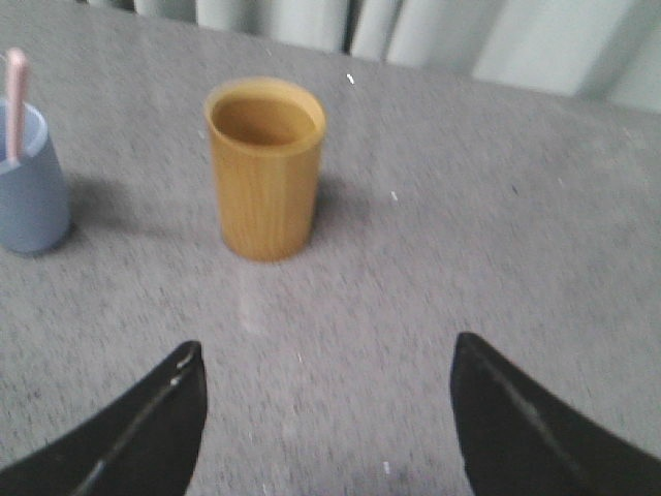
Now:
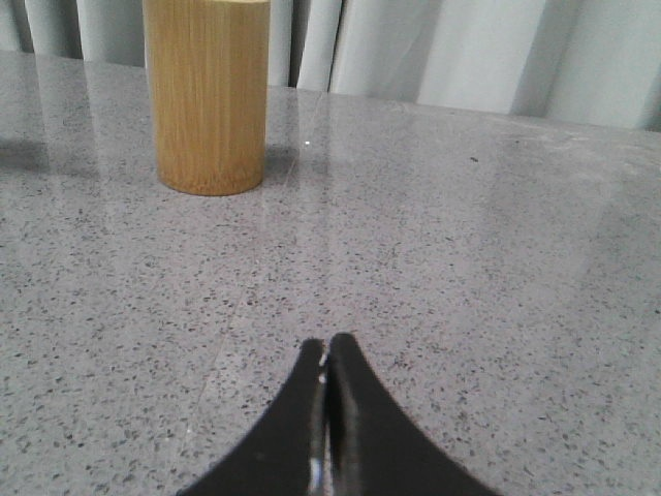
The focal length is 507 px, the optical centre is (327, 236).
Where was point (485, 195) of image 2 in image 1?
[512, 252]
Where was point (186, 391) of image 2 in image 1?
out of view
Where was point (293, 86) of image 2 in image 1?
[349, 52]
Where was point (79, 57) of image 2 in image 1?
[131, 8]
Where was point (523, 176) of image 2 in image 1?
[557, 216]
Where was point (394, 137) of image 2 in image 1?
[439, 150]
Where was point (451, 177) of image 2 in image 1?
[485, 221]
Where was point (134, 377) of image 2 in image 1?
[217, 489]
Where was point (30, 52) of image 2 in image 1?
[83, 3]
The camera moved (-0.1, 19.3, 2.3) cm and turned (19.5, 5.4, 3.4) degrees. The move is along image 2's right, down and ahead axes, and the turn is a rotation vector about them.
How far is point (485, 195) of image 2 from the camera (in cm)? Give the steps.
Same point in image 1: (512, 252)
Lens distortion: small
Corrected for the turn = (512, 252) rotated by (-19.5, -5.4, -3.4) degrees = (476, 420)
Disparity in y = 420 - 195 = 225 px
Pixels from centre = 420 - 236 = 184 px
Depth = (focal length * move down - pixels from centre * move ahead) / disparity = (507 * 19.3 - 184 * 2.3) / 225 = (9785.1 - 423.2) / 225 = 9361.9 / 225 = 41.6 cm
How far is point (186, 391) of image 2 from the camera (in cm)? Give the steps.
Same point in image 1: out of view, so can't triangulate
Estimated depth: about 20.6 cm
